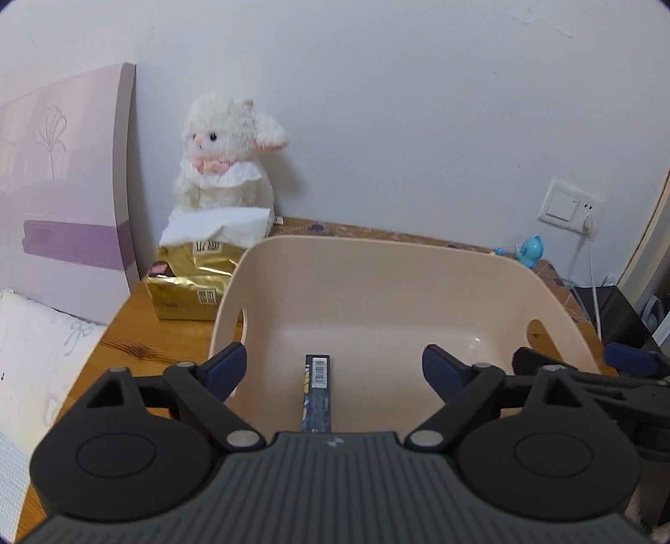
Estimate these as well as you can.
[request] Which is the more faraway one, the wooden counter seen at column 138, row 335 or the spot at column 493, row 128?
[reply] The spot at column 493, row 128.
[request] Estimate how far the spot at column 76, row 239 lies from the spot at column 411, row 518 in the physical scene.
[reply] 703 millimetres.
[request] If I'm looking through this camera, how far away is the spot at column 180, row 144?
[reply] 481 millimetres.
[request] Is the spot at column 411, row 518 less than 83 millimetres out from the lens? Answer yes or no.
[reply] Yes.
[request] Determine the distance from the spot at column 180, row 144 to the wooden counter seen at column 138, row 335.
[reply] 354 millimetres.
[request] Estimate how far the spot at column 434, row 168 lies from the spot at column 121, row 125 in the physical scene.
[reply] 559 millimetres.
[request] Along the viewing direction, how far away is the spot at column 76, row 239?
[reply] 473 millimetres.
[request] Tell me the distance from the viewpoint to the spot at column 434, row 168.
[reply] 499 millimetres.
